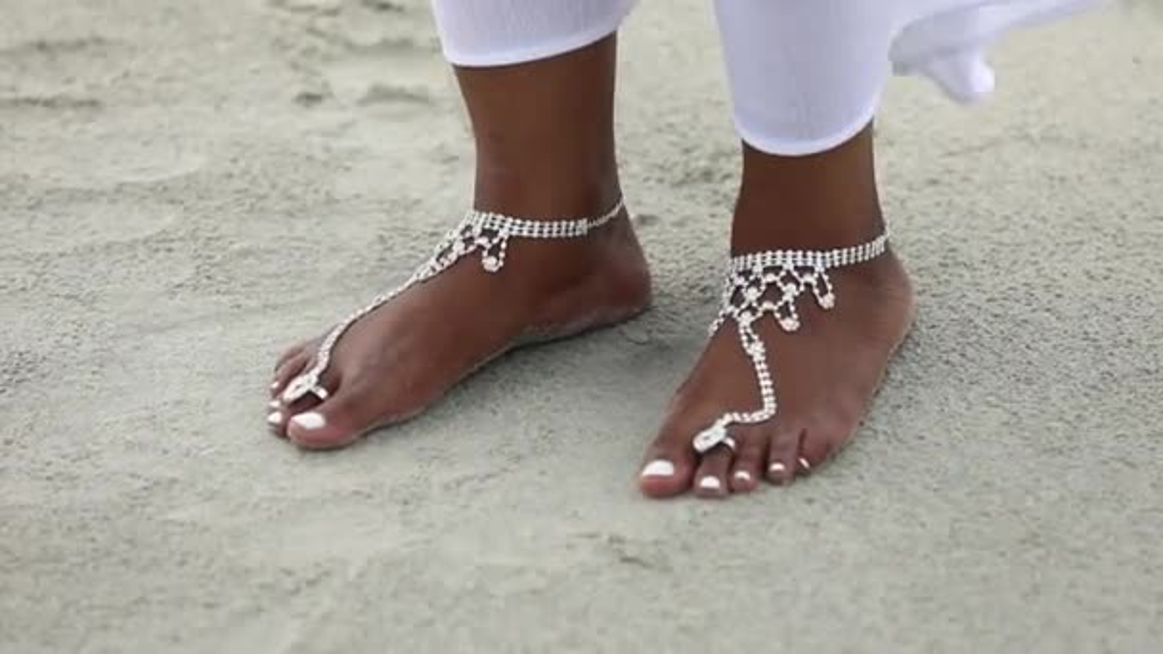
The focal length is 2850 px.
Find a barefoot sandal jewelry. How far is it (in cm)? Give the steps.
Location: (444, 257)
Opposite edges: (284, 391), (620, 199)
Span in the image = √((620 - 284)² + (391 - 199)²) = 387 px
Physical span ≈ 21.0 cm
Depth = focal length × physical span / span in the image = 2850 × 21.0 / 387 = 154.7 cm
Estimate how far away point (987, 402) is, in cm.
152.2
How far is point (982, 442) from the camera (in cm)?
148.2
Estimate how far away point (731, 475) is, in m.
1.440
